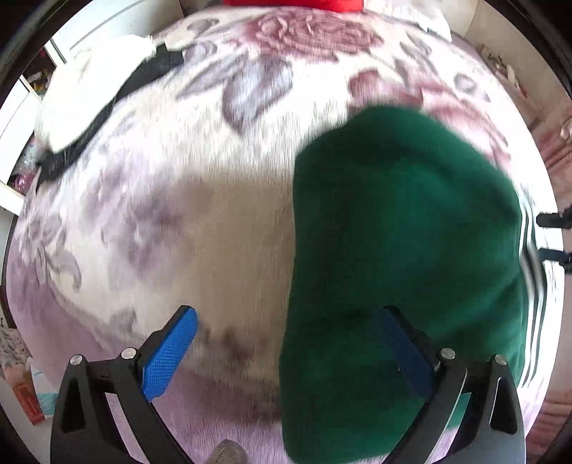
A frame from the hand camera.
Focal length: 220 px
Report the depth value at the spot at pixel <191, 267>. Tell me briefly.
Depth: 20.2 cm.
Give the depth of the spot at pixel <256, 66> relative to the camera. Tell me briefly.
It's 30.2 cm away.
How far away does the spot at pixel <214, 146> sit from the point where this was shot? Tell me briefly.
It's about 24.3 cm away.
